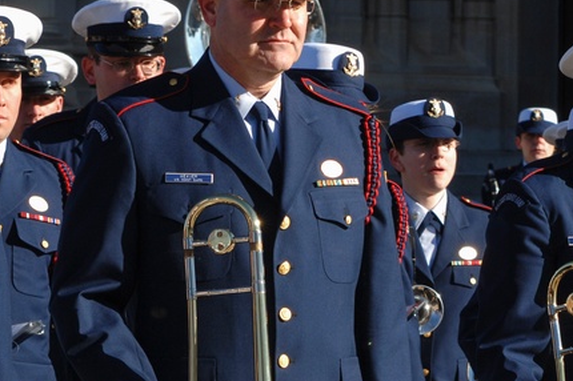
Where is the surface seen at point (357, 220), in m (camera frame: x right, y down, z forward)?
(0.16, 0.07, 10.29)

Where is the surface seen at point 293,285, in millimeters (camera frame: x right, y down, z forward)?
(16, 211, 9990)

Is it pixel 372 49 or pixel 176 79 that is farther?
pixel 372 49

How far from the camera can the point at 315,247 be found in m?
10.1

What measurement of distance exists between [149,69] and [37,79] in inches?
27.0

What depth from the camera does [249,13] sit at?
10056 mm

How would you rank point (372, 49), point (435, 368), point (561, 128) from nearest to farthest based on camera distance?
point (435, 368) → point (561, 128) → point (372, 49)

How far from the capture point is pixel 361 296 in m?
10.3

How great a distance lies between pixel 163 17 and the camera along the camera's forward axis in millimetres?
16063

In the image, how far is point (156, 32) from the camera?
51.9 feet

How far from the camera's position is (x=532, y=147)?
22.6 m

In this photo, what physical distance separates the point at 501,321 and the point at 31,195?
290 cm

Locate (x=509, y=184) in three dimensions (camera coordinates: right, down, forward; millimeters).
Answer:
(572, -15, 11537)

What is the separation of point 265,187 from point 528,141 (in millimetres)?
12727

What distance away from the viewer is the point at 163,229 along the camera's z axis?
9.96 metres

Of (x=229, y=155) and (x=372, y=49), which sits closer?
(x=229, y=155)

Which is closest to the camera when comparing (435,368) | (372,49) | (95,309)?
(95,309)

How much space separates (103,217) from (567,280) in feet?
5.83

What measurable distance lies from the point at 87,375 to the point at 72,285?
0.26 metres

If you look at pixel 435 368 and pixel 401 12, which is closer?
pixel 435 368

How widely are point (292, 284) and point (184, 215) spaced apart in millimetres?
287

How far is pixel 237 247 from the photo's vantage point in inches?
389

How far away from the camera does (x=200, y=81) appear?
10265 mm
